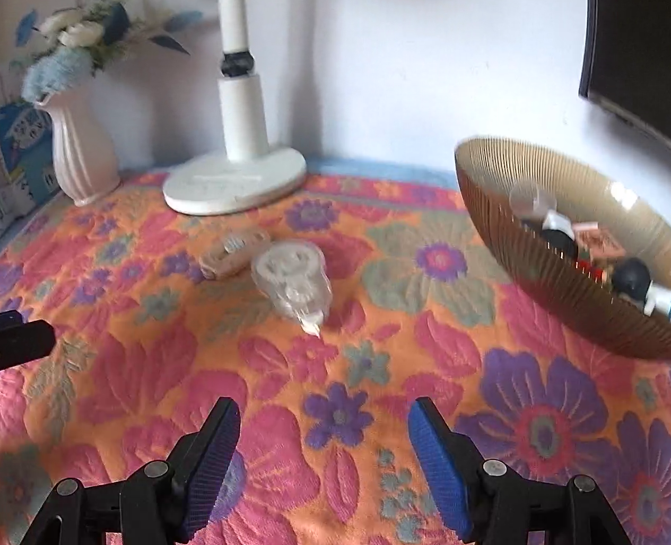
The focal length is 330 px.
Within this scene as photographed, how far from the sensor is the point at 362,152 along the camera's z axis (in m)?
0.42

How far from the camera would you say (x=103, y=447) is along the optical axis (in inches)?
4.53

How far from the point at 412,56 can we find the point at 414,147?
0.12 m

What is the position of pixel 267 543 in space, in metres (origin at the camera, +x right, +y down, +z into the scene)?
(-0.026, 0.105, 0.093)

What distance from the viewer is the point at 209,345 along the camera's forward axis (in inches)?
6.73

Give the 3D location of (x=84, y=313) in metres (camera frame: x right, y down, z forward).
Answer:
(-0.185, 0.023, 0.188)

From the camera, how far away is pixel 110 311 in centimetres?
19.0

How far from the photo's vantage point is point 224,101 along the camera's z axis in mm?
306

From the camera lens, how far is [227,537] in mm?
93

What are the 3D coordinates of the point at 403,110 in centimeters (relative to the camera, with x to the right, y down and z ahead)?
(8.6, -20.6, 37.1)

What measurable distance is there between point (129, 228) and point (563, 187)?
17.87 inches

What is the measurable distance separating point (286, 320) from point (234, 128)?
0.815ft

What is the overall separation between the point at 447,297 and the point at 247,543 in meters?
0.18

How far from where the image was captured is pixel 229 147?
1.128 ft

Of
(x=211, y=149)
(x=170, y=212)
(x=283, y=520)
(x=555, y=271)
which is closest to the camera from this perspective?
(x=283, y=520)

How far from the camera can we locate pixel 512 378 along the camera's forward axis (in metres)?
0.16

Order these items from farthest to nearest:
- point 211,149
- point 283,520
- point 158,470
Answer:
point 211,149 → point 283,520 → point 158,470

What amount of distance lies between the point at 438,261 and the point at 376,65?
0.879 ft

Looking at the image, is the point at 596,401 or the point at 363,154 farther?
the point at 363,154

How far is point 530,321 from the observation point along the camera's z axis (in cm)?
19.0

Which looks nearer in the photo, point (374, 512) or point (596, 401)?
point (374, 512)

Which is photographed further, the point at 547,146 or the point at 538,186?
the point at 547,146

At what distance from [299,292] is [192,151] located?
14.79 inches
